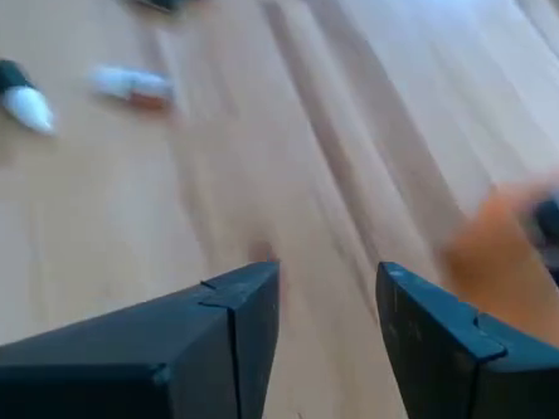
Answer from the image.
Looking at this photo, what's the depth of the surface at (238, 146)?
[A] 269 mm
[B] 27 mm
[C] 58 mm
[D] 125 mm
Answer: A
what depth is the surface at (253, 264) at
[A] 105 mm
[B] 403 mm
[C] 205 mm
[D] 53 mm
Answer: A
Say which is nearer to the lens: the surface at (495, 151) or the loose bottles @ (16, 100).
[A] the surface at (495, 151)
[B] the loose bottles @ (16, 100)
Answer: B
From the camera, how far is the surface at (184, 238)?
[A] 120 mm
[B] 233 mm
[C] 32 mm
[D] 62 mm
Answer: B
